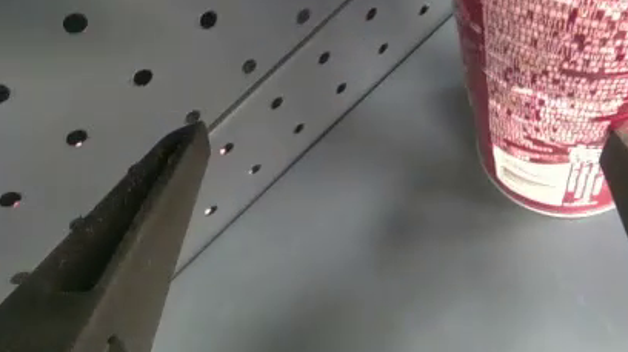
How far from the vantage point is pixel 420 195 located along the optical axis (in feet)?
0.655

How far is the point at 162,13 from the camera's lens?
139 millimetres

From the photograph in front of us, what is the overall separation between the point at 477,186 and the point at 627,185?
0.288 ft

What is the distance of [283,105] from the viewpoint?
0.642 feet

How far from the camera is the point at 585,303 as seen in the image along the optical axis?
168 mm

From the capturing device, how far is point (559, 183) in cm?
14.6

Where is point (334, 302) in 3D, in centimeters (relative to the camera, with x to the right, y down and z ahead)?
(0.8, 4.9, 19.5)

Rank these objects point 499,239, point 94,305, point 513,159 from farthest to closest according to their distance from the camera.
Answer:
point 499,239 → point 513,159 → point 94,305

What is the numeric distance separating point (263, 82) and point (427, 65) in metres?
0.080

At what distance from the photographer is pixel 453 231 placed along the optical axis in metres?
0.191

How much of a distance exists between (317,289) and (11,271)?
0.102m

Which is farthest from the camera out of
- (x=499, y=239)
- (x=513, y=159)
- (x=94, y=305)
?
(x=499, y=239)

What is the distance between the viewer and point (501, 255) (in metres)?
0.182

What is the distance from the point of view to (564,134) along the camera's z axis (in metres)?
0.125

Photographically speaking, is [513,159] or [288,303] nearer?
[513,159]

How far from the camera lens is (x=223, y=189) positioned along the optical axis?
0.207 metres

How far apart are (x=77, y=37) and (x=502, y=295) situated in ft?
0.512

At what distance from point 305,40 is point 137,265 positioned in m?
0.112

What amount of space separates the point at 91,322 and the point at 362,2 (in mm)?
145

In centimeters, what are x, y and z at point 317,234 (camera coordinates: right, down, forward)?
(0.2, 2.4, 20.6)

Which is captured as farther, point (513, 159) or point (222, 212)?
point (222, 212)

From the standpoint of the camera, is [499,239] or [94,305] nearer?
[94,305]

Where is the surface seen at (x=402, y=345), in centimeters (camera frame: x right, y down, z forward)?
(3.2, 6.2, 18.2)
